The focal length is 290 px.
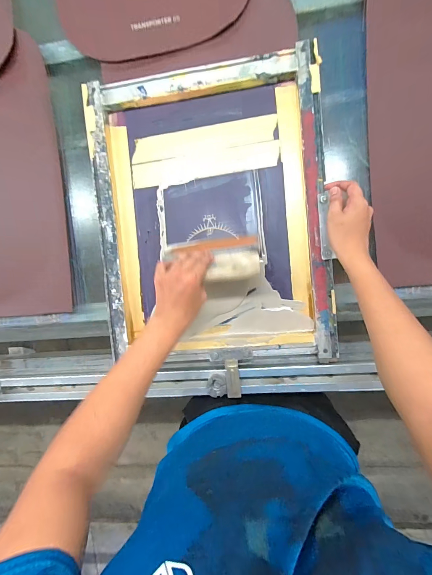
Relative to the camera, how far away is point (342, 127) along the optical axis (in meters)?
0.534

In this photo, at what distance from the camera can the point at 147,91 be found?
55.3 cm

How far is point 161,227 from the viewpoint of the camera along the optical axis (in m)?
0.589

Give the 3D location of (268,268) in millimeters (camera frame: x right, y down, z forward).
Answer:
(102, -37, 566)

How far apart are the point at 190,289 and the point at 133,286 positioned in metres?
0.201

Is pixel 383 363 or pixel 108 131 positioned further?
pixel 108 131

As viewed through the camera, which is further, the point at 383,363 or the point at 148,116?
the point at 148,116

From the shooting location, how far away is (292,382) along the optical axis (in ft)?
1.884

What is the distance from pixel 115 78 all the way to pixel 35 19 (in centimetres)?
21.2

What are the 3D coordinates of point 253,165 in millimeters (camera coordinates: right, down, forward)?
(72, -233, 558)

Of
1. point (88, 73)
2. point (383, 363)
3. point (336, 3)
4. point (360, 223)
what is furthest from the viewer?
point (88, 73)

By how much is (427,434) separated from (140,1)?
32.58 inches

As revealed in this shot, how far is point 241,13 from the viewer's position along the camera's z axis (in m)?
0.550

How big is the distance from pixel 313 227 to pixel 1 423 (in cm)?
205.0

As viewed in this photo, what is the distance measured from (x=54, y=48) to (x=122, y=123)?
0.693 ft

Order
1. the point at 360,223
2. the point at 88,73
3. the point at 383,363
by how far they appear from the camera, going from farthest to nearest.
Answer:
the point at 88,73
the point at 360,223
the point at 383,363

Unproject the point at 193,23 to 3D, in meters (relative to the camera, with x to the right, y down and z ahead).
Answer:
(-0.043, -0.516, 0.568)

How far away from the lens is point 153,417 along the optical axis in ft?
4.762

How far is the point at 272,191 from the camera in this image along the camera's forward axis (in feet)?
1.825

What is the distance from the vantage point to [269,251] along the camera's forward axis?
1.842 ft

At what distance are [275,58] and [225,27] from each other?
0.446ft

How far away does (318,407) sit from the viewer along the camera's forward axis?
1.806ft

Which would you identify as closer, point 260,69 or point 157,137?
point 260,69
